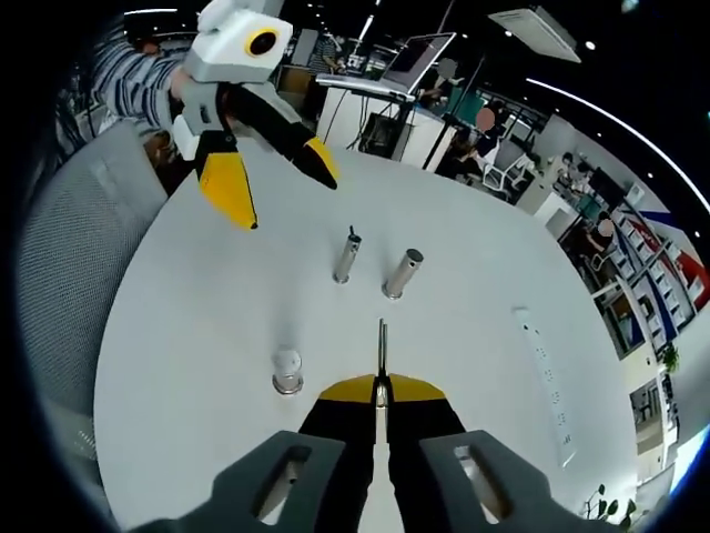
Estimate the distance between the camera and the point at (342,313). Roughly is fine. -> 24 centimeters
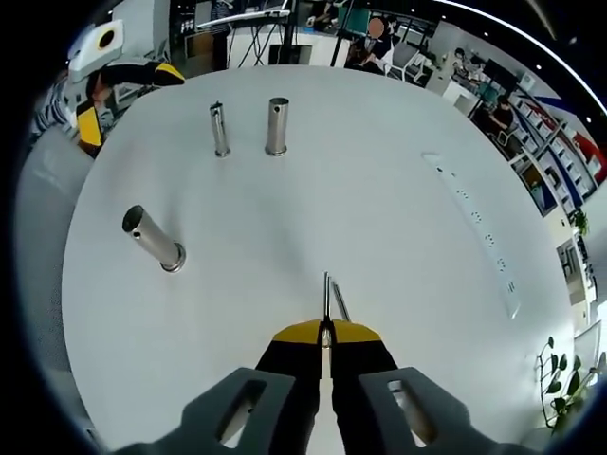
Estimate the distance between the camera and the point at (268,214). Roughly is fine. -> 18 centimeters
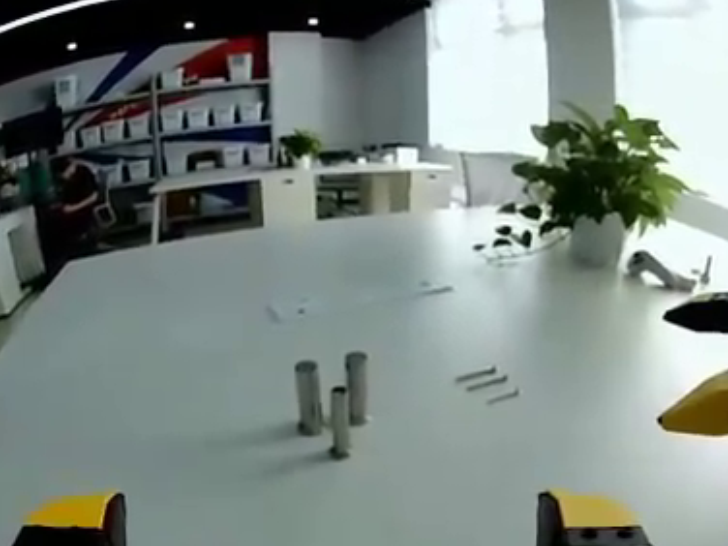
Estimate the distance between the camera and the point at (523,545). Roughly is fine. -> 22 centimeters
